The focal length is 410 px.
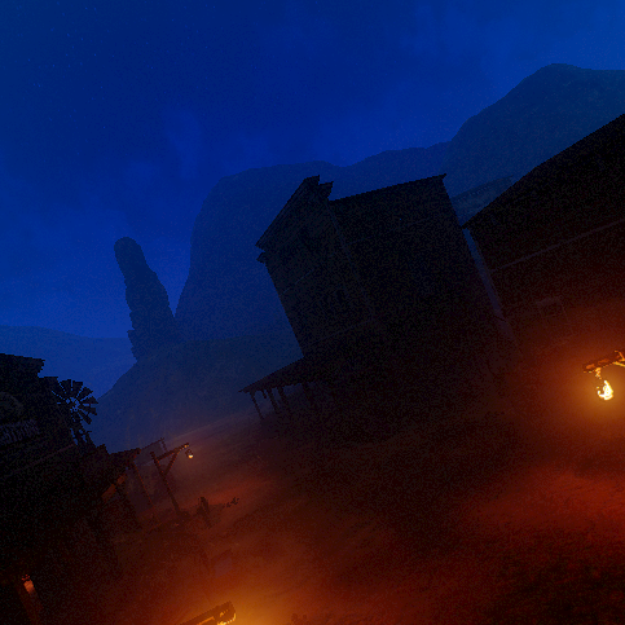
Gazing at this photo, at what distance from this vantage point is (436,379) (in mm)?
21503

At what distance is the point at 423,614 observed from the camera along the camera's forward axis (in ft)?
22.8

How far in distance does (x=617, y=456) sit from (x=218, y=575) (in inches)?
427

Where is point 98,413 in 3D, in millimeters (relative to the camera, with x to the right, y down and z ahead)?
(-41031, 19579, 78688)

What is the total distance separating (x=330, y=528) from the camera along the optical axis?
37.9 feet

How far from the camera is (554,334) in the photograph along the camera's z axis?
15.5m

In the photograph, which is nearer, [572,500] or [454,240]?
[572,500]

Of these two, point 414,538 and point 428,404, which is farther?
point 428,404

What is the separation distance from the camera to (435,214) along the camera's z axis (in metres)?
24.3

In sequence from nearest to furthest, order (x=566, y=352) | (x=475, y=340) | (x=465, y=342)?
1. (x=566, y=352)
2. (x=465, y=342)
3. (x=475, y=340)

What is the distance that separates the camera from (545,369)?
43.3 ft

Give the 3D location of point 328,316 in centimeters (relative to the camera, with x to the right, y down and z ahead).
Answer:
(94, 30, 2499)

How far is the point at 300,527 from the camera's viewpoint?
40.8 ft

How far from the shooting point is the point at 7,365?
48.0 ft

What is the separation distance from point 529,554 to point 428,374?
14500mm

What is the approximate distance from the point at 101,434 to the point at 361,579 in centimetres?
7681

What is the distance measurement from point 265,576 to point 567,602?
7.24 meters

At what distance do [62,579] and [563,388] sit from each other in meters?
17.8

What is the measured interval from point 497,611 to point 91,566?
42.0 feet

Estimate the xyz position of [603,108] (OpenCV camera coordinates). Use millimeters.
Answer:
(50984, -35418, 75535)

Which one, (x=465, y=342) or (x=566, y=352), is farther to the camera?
(x=465, y=342)

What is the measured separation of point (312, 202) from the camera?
22.5m

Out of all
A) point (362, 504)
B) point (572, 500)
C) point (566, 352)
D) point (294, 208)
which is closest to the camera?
point (572, 500)
